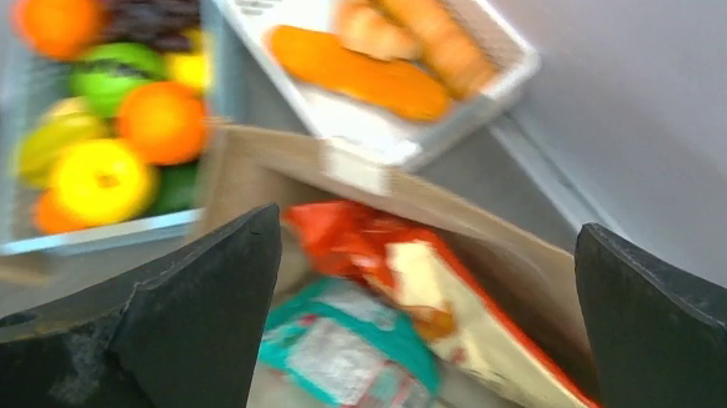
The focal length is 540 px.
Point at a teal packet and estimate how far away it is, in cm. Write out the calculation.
Pixel: (344, 346)
Edges: (282, 303), (430, 404)
Apparent size = sqrt((430 - 282)**2 + (404 - 303)**2) = 179 px
Physical size ~ 14.4 cm
Distance = focal length * physical size / apparent size = 540 * 14.4 / 179 = 43.4 cm
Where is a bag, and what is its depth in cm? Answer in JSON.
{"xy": [266, 166], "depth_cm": 34.2}
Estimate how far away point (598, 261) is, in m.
0.125
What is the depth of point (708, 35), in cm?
30.8
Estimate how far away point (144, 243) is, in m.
0.561
